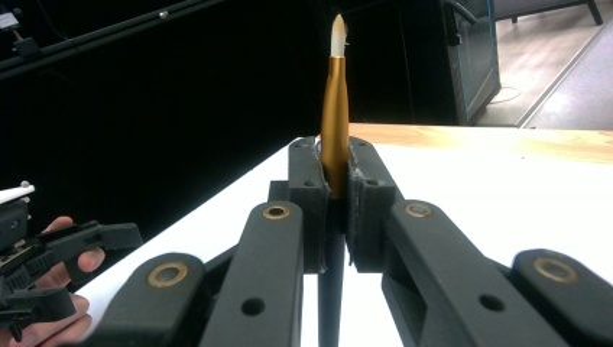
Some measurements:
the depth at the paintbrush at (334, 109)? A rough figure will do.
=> 4 inches, roughly.
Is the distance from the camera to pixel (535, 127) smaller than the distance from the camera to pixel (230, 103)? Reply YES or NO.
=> NO.
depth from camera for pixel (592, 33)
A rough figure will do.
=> Close to 88 inches.
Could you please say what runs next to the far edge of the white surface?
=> A strip of light brown wood runs next to the far edge of the white surface.
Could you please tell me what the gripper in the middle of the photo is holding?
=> It is holding a paintbrush with a gold-coloured ferrule and a pale tip.
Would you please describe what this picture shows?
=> A dark grey gripper holds a paintbrush upright above a white surface, with a hand and another dark gripper-like device at the left and a mostly black background.
